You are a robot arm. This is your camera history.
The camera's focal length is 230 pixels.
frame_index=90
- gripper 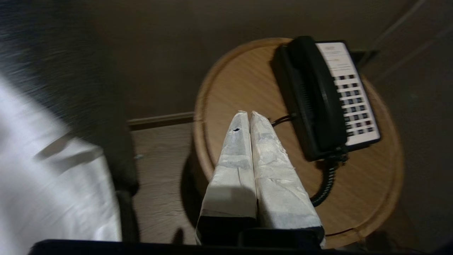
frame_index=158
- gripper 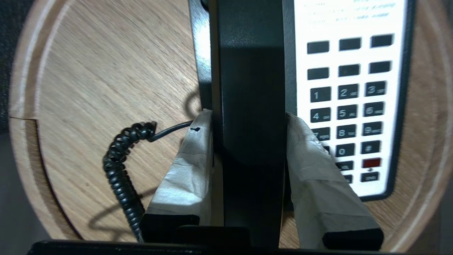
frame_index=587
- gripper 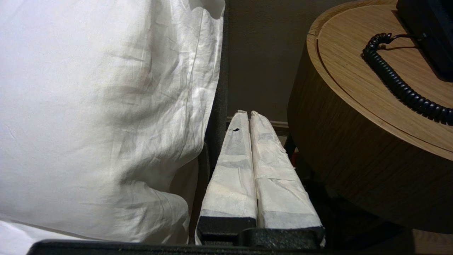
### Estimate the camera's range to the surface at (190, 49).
The depth is 305mm.

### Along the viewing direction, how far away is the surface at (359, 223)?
Approximately 766mm.

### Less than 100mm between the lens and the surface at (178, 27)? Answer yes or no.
No

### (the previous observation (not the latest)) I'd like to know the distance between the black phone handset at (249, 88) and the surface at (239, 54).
Roughly 15mm in a straight line.

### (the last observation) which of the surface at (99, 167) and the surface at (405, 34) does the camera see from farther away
The surface at (405, 34) is further.

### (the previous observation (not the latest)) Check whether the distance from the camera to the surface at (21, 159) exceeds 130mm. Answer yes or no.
Yes

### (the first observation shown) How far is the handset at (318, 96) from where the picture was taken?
About 383mm.

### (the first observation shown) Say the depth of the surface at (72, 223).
It's roughly 278mm from the lens.

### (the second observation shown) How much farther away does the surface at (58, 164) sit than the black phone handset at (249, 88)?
Roughly 129mm.

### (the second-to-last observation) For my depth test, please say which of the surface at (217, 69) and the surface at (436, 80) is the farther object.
Looks like the surface at (436, 80).

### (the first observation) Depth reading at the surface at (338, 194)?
404mm from the camera.

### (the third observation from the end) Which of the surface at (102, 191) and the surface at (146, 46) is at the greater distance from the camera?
The surface at (146, 46), I'd say.

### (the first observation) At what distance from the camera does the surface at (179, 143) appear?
Roughly 938mm.

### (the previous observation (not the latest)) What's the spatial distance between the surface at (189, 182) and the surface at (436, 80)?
Close to 242mm.

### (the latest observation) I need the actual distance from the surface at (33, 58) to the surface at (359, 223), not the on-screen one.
About 898mm apart.

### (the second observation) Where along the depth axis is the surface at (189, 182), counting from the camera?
Close to 68mm.

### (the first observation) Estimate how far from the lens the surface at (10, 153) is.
Looks like 225mm.

